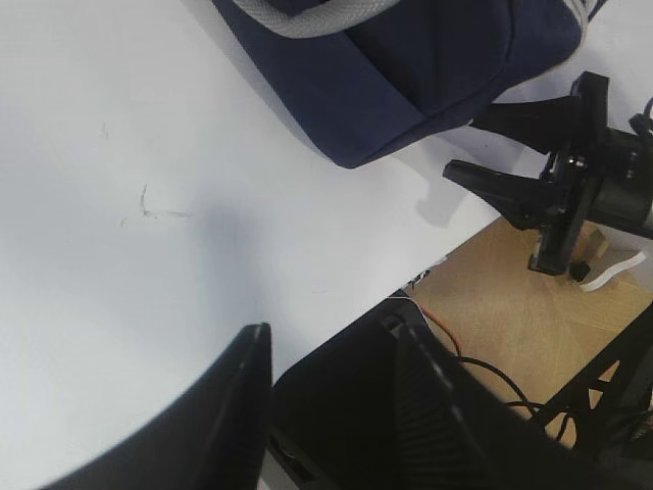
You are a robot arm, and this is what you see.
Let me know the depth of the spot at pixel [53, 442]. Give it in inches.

12.6 inches

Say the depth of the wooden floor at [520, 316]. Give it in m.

1.280 meters

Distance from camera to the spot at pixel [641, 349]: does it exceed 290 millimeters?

yes

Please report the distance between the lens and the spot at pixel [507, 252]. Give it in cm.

126.5 centimeters

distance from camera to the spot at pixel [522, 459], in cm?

6.7 centimeters

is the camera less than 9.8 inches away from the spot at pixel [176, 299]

no

